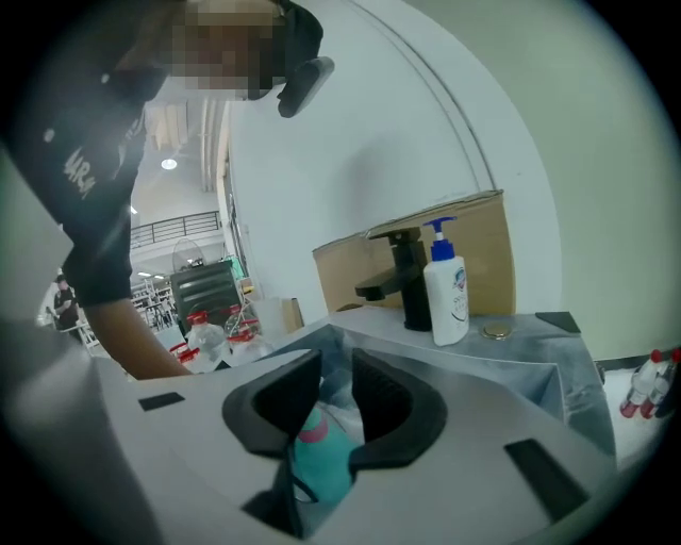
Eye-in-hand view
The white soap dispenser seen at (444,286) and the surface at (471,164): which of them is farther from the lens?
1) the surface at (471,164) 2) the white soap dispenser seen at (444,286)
1) the surface at (471,164)
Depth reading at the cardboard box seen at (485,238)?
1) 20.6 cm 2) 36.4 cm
1) 20.6 cm
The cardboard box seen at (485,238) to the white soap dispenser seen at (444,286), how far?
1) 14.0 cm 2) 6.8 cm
1) 14.0 cm
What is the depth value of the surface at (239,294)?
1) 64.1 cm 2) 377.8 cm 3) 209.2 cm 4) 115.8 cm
4) 115.8 cm
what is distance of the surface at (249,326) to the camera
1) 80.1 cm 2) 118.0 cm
1) 80.1 cm
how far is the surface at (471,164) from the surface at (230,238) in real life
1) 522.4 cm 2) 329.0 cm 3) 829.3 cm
1) 522.4 cm
